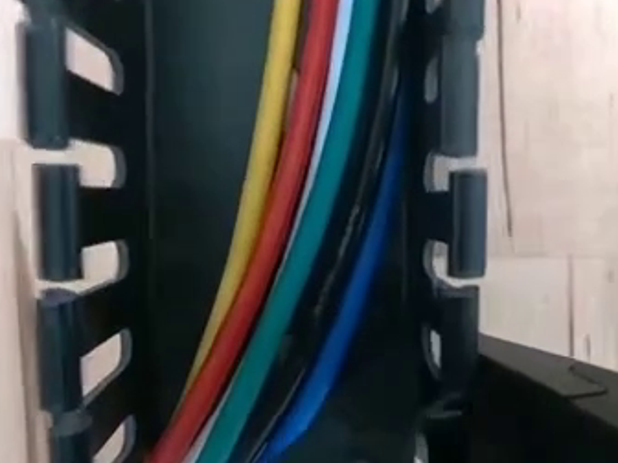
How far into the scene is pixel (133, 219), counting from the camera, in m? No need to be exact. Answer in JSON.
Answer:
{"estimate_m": 0.10}
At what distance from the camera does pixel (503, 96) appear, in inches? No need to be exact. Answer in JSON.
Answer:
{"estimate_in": 4}
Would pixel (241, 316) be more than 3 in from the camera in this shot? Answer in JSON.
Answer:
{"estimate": true}
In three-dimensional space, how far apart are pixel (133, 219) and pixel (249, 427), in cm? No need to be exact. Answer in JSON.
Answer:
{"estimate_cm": 4}
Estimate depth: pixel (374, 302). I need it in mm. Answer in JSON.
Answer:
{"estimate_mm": 101}
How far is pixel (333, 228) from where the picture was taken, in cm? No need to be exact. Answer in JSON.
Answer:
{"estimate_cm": 10}
